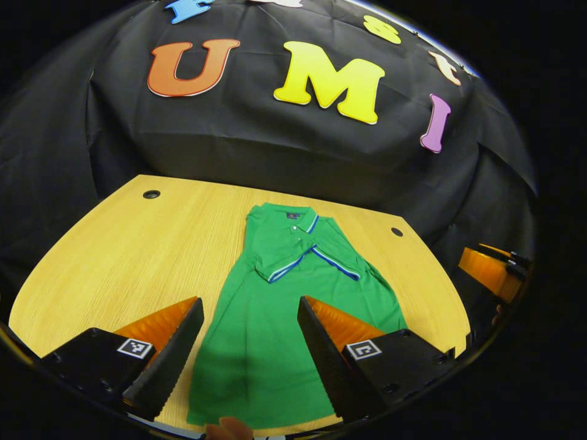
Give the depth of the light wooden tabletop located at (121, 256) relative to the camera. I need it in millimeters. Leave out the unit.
253
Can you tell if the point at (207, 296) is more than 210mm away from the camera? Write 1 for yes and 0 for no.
1
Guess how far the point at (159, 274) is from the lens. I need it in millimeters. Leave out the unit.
262
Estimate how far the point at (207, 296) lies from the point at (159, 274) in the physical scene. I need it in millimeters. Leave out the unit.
96
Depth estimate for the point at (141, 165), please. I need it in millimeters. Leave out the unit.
538
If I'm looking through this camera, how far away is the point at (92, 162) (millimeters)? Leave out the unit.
416
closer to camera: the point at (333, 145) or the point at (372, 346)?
point at (372, 346)
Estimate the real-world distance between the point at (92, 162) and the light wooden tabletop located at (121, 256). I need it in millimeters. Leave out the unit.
588
